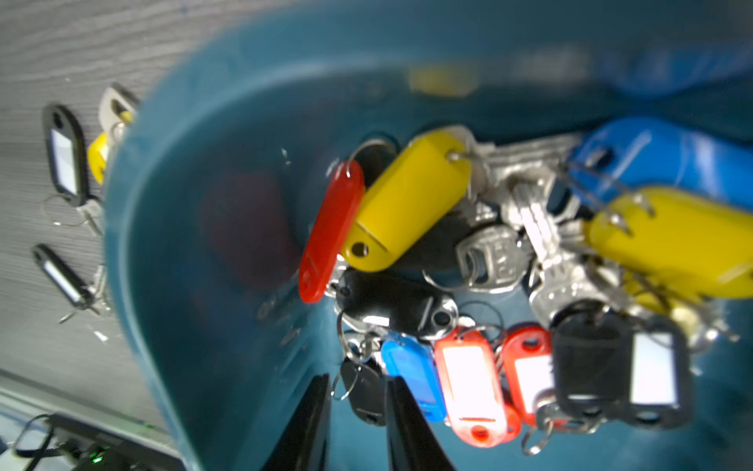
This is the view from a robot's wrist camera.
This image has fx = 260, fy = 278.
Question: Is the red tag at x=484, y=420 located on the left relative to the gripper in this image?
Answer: No.

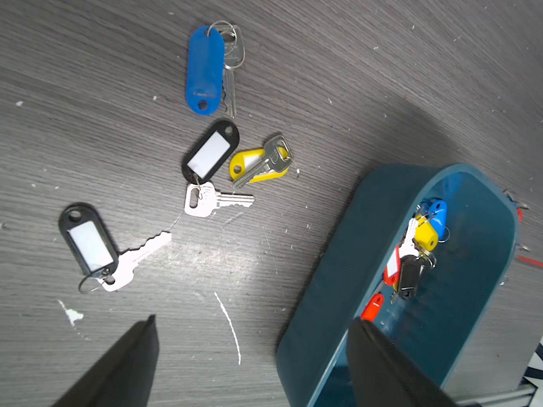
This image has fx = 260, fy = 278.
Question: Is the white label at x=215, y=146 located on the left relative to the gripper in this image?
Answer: Yes.

